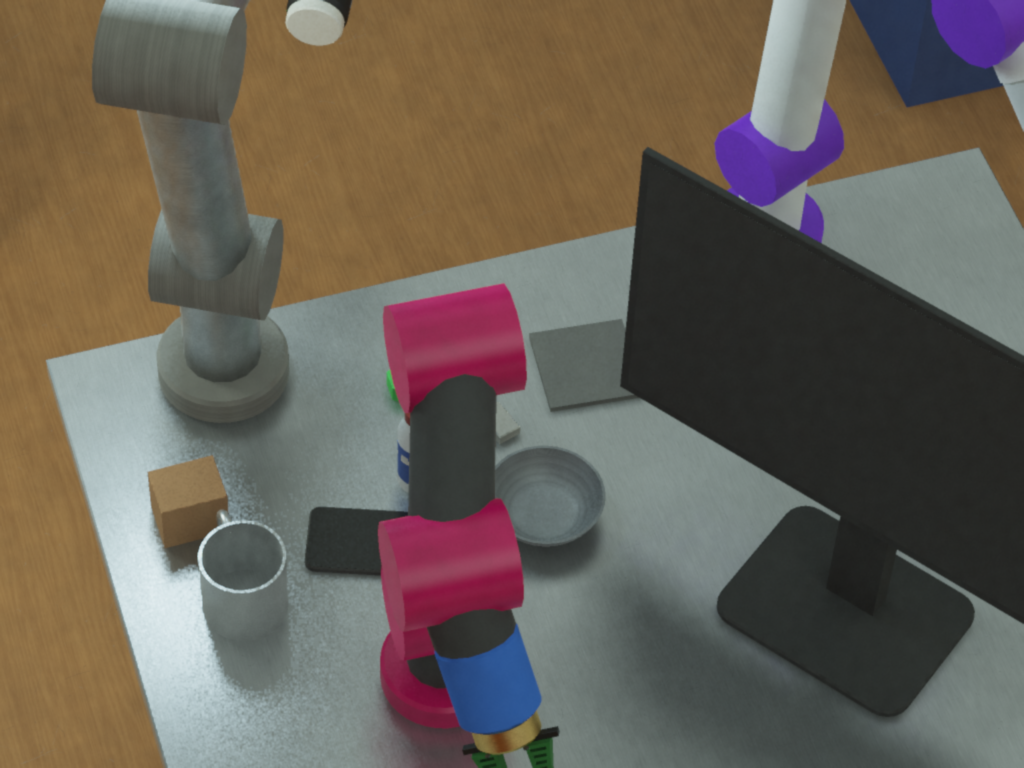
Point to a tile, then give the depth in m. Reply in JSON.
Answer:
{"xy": [581, 364], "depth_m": 3.306}

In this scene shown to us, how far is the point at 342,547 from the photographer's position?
10.342 feet

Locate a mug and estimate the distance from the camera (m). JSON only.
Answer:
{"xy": [243, 579], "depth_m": 3.130}

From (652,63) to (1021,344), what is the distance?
1.36 m

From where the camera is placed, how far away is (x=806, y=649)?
10.148 feet

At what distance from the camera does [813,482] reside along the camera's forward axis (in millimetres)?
3010

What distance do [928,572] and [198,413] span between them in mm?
765

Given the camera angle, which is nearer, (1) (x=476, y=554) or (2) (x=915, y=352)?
(1) (x=476, y=554)

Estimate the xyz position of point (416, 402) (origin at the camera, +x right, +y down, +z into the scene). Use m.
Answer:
(-0.079, 0.015, 2.612)

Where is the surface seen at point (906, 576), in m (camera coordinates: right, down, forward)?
(0.396, 0.193, 3.150)

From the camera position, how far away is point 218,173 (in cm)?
291.8

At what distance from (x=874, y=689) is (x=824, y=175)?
1530 millimetres

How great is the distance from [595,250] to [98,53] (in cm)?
82.6

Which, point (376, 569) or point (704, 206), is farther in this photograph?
point (376, 569)

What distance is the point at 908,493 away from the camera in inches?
115.21

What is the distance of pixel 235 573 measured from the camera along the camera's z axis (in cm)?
313.4

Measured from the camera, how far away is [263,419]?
3257 mm

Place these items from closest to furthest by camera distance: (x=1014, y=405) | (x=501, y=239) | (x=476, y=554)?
1. (x=476, y=554)
2. (x=1014, y=405)
3. (x=501, y=239)

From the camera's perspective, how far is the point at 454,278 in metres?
3.38
